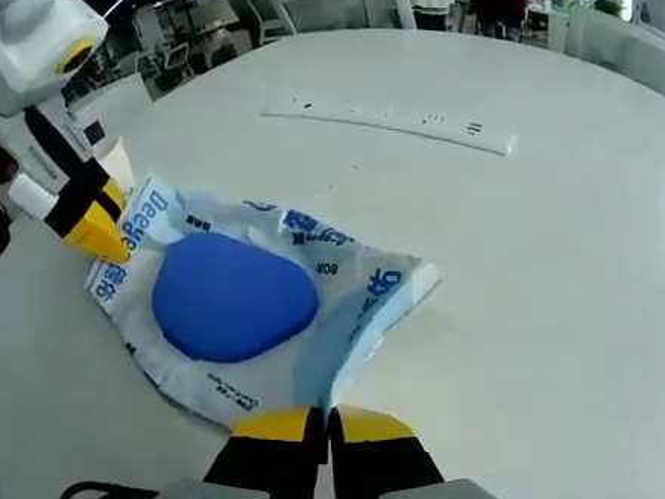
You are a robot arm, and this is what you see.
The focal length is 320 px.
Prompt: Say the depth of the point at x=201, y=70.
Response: The point at x=201, y=70 is at a depth of 378.0 centimeters.

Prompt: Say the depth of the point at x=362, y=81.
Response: The point at x=362, y=81 is at a depth of 43.1 centimeters.

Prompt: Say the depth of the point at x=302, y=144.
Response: The point at x=302, y=144 is at a depth of 31.4 centimeters.

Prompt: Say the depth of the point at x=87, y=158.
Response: The point at x=87, y=158 is at a depth of 16.6 centimeters.

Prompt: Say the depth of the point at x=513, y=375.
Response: The point at x=513, y=375 is at a depth of 13.2 centimeters.

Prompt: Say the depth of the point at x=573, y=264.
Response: The point at x=573, y=264 is at a depth of 16.7 centimeters.

